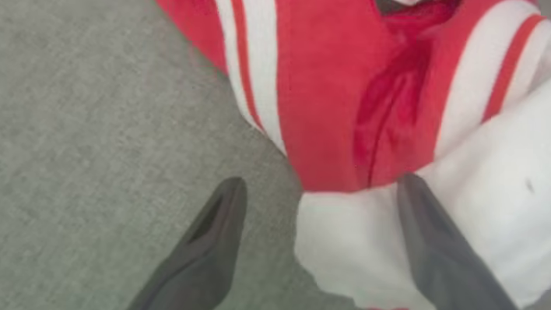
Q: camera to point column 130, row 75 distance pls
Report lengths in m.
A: Around 0.136m
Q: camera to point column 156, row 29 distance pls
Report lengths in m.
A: Around 0.139m
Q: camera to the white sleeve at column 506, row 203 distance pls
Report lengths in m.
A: Around 0.082m
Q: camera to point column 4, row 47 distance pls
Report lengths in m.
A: Around 0.141m
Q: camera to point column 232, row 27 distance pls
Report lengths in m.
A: Around 0.117m
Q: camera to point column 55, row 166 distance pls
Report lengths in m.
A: Around 0.131m
